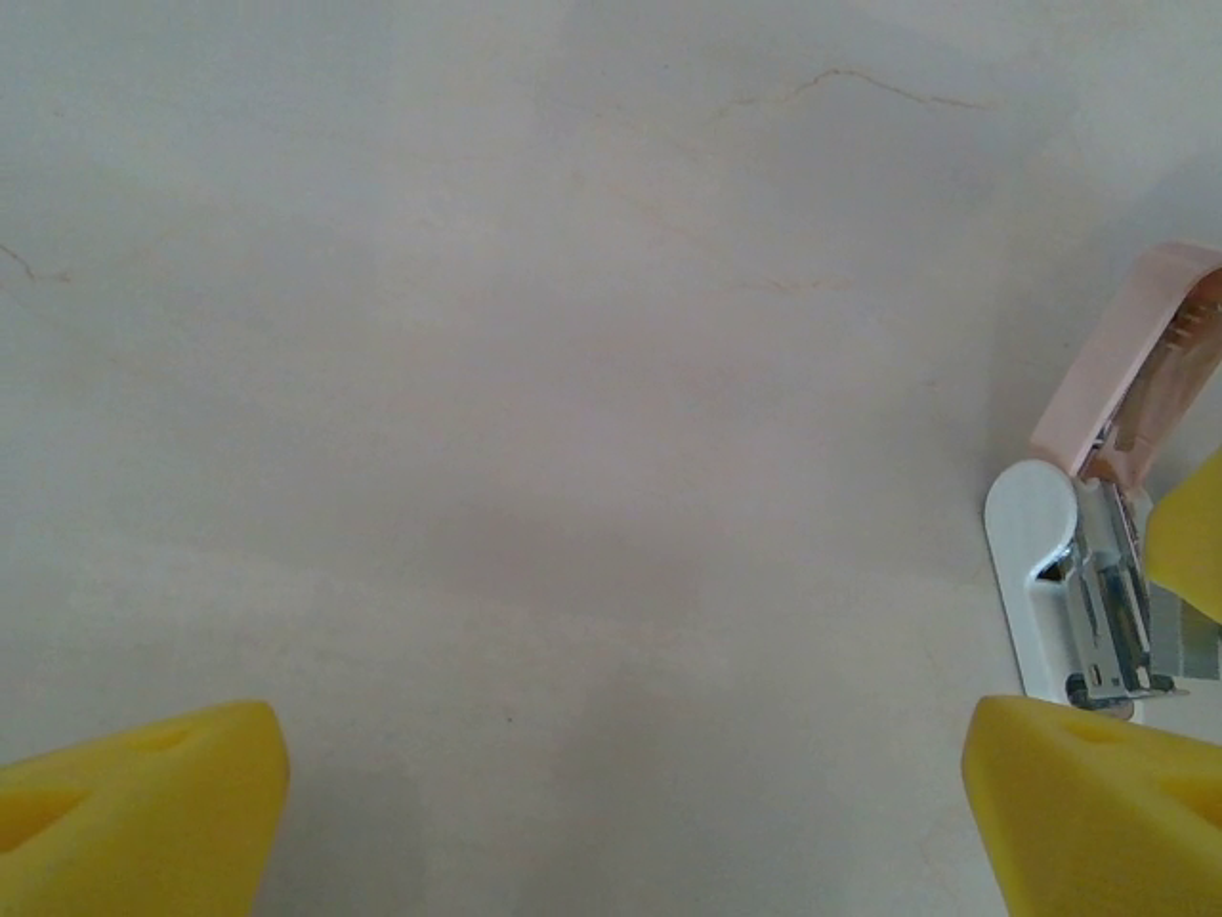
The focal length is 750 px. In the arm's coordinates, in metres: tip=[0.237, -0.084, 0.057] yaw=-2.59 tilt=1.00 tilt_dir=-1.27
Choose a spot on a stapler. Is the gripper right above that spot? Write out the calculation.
Stapler: pixel (1070, 554)
Going straight down, the gripper lands at: (534, 775)
Error right in the picture ≈ 0.120 m
Error up in the picture ≈ 0.048 m
Picture right, in the arm's axes = (cos(yaw), sin(yaw)) = (cos(-2.59), sin(-2.59)) = (-0.852, -0.524)
Picture up, in the arm's axes = (-sin(yaw), cos(yaw)) = (0.524, -0.852)
Move = error right · picture right + error up · picture up = 0.120 · (-0.852, -0.524) + 0.048 · (0.524, -0.852) = (-0.077, -0.104) m
Goal = tip + move = (0.237, -0.084) + (-0.077, -0.104) = (0.160, -0.188) m
Distance to move = √((-0.077)² + (-0.104)²) = 0.129 m
Lined up (within 0.02 m)? 0.129 ≥ 0.02, so no
